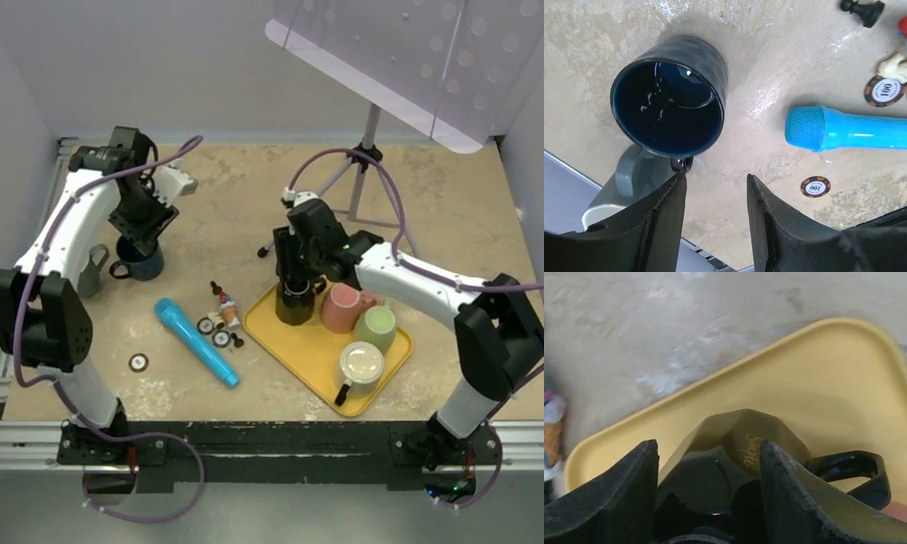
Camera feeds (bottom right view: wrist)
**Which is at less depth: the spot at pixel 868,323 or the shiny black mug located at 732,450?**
the shiny black mug located at 732,450

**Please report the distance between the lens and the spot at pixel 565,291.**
24.3 cm

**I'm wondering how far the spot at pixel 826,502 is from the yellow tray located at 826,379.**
14.4 cm

